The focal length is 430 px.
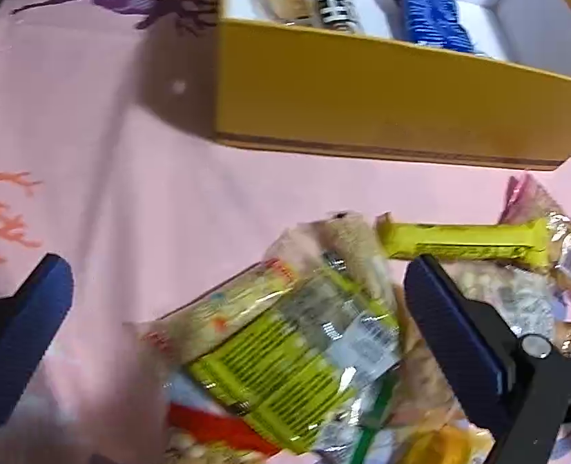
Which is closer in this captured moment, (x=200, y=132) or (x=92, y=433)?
(x=92, y=433)

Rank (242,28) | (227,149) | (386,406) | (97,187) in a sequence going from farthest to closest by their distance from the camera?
(227,149) > (97,187) > (386,406) > (242,28)

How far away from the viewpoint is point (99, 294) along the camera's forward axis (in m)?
0.255

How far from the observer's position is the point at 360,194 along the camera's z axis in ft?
1.031

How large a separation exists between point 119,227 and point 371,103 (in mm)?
186

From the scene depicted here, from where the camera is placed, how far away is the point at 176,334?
9.35 inches

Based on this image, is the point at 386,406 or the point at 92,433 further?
the point at 386,406

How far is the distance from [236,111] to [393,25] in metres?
0.225

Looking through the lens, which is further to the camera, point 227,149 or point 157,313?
point 227,149

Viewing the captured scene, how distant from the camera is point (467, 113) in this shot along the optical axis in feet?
0.879

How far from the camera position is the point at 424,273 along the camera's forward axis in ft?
0.346

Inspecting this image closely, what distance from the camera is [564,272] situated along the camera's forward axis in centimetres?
29.1

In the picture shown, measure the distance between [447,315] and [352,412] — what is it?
173 mm

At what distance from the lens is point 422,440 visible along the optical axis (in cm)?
24.2

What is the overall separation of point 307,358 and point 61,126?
0.246 m

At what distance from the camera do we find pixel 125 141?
0.964 feet

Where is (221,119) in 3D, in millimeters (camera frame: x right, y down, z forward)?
(-44, -76, 279)

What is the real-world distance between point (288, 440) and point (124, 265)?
0.150 metres

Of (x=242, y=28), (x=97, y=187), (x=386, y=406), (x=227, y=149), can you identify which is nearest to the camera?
(x=242, y=28)

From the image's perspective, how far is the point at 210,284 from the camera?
0.271m

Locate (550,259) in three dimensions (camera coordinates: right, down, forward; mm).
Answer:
(212, 33, 294)

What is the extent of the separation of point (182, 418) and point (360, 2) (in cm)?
40.7

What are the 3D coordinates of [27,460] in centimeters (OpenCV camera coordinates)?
(-15.1, 15.5, 20.3)
